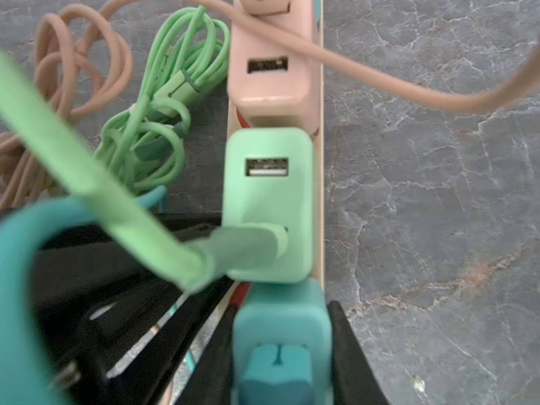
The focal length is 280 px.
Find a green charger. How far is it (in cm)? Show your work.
Position in the image: (270, 167)
Edges: (223, 205), (316, 205)
Size in pixels = 316 - 223 = 93 px
Actual size ≈ 2.7 cm
Distance from the camera = focal length × actual size / size in pixels = 280 × 2.7 / 93 = 8.1 cm
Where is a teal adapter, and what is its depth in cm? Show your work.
Position in the image: (282, 324)
Edges: (232, 349), (332, 349)
Size in pixels = 332 - 232 = 100 px
Actual size ≈ 2.5 cm
Distance from the camera = focal length × actual size / size in pixels = 280 × 2.5 / 100 = 7.0 cm
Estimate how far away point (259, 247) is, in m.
0.072
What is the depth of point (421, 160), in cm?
15.6
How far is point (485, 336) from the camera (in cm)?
14.0
